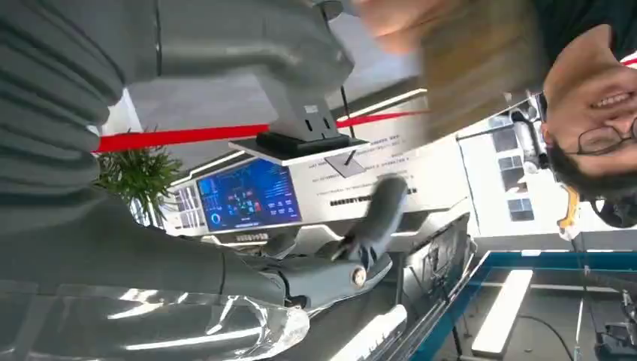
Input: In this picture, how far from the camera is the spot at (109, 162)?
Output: 2780 millimeters
